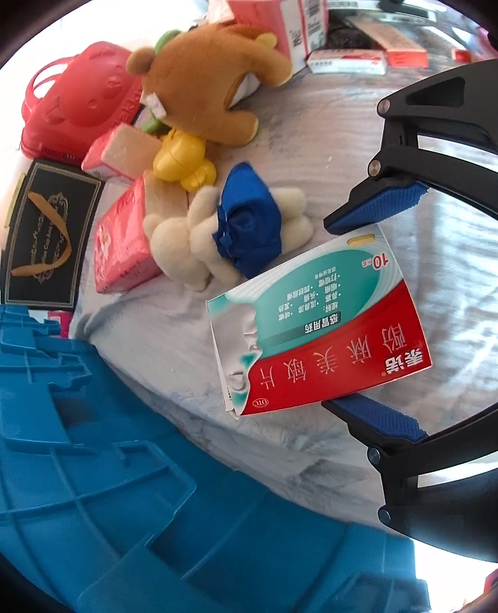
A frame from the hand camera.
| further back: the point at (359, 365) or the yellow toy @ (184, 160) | The yellow toy @ (184, 160) |
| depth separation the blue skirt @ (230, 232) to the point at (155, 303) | 3.6 in |
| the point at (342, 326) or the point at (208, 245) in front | The point at (342, 326) |
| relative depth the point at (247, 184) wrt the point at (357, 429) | 1.3 in |
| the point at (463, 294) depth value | 3.7 in |
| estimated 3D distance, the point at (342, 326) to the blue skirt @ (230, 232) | 3.0 in |
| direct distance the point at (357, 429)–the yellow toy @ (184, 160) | 8.0 in |
